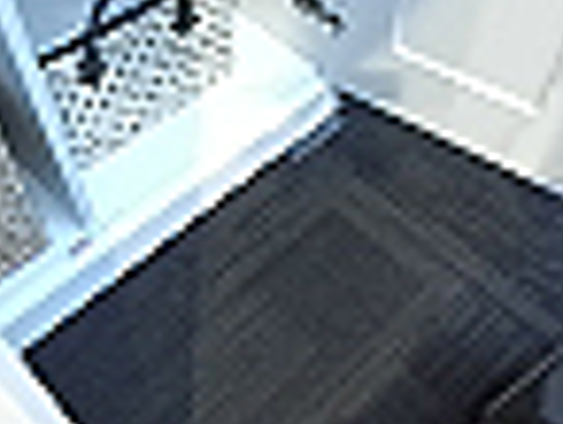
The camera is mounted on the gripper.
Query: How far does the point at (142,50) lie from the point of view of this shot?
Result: ~837 mm
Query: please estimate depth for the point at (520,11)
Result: ~717 mm
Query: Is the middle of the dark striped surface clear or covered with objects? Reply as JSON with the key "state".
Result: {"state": "clear"}
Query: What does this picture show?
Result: A blurry, tilted view of a dark striped floor next to white panels and a pale structure with a black-and-white speckled area and black fittings.
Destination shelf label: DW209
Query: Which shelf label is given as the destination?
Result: DW209
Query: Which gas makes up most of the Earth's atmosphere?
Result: Nitrogen
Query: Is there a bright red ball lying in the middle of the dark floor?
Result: No, there is no red ball on the floor.
